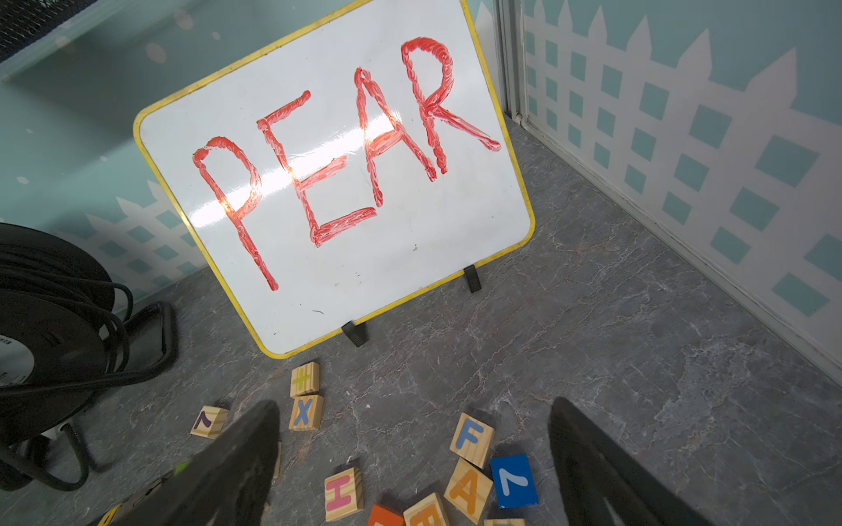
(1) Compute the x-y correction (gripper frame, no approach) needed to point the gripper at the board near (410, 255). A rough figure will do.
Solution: Left by 0.01 meters, down by 0.07 meters
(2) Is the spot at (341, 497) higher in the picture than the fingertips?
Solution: No
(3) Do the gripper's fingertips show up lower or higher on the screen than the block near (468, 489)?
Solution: Higher
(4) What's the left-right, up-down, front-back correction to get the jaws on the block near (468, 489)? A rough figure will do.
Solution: Right by 0.04 meters, down by 0.18 meters, forward by 0.07 meters
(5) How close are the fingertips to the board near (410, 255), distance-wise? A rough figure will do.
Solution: Around 0.25 meters
